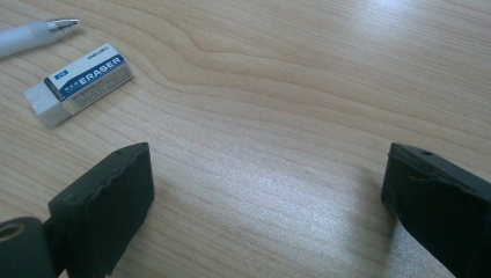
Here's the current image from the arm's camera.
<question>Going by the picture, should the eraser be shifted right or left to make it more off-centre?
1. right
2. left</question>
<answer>2. left</answer>
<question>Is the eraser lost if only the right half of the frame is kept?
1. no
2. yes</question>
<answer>2. yes</answer>
